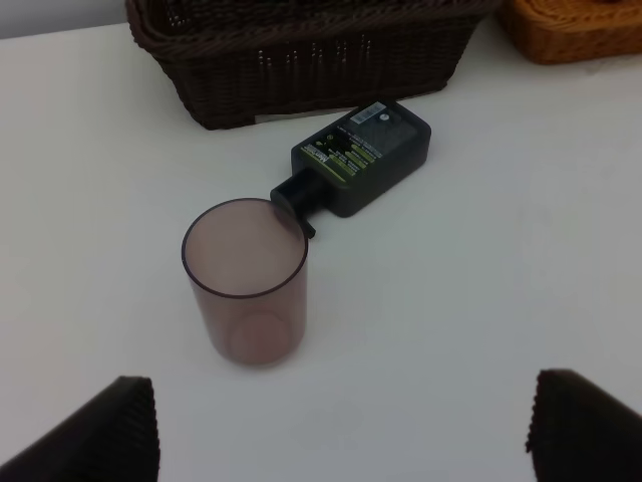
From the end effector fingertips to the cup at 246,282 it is 27.4 centimeters.
